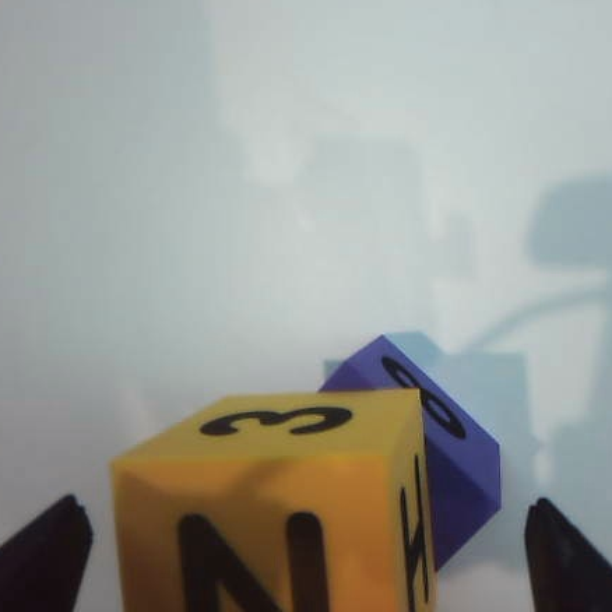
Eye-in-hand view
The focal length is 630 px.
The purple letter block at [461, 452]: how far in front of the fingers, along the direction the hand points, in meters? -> About 0.055 meters, forward only.
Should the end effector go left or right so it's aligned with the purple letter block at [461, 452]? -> Should be right.
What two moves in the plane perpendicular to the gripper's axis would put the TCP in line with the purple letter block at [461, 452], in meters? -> It's 0.032 meters right and 0.043 meters down in the gripper's frame.
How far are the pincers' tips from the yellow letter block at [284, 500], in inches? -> My estimate: 0.5 inches.
